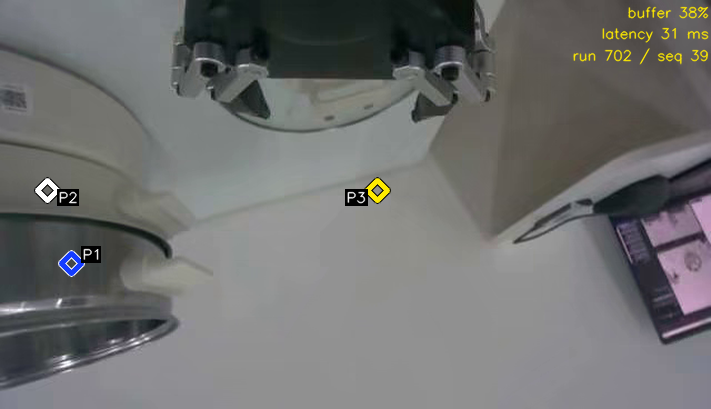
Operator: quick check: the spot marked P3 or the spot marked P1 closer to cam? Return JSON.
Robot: {"value": "spot marked P1"}
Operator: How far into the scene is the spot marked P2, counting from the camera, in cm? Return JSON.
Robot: {"value_cm": 24.7}
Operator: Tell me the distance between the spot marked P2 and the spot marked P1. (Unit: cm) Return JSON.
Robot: {"value_cm": 5.5}
